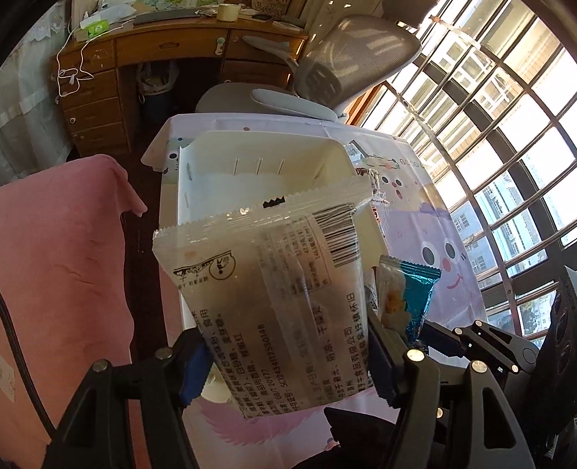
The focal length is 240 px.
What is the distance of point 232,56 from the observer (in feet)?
2.641

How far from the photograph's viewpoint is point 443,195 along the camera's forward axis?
0.657 meters

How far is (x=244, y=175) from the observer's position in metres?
0.378

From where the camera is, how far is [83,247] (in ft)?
1.168

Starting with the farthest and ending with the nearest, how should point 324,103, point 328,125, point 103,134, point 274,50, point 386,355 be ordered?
point 103,134, point 274,50, point 324,103, point 328,125, point 386,355

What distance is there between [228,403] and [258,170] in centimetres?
34.5

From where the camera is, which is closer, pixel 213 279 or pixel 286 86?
pixel 213 279

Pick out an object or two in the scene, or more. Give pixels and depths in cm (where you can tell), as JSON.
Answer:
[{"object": "white bin", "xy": [196, 187], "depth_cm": 34.1}, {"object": "see-through snack pack", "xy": [265, 294]}, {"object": "counter", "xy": [441, 248], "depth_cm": 46.2}]

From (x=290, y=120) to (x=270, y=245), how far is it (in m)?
0.488

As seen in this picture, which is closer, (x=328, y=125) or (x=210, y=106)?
(x=328, y=125)

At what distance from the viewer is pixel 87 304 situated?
1.057 feet

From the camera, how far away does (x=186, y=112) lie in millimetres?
1280

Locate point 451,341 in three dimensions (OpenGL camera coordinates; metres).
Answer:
(0.123, -0.078, -0.133)

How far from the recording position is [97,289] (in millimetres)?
364

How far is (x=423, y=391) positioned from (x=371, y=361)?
33 mm

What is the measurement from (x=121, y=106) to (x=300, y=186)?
1.082 metres

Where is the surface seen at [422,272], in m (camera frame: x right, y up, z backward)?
(0.100, -0.027, -0.154)

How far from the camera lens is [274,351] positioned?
8.5cm
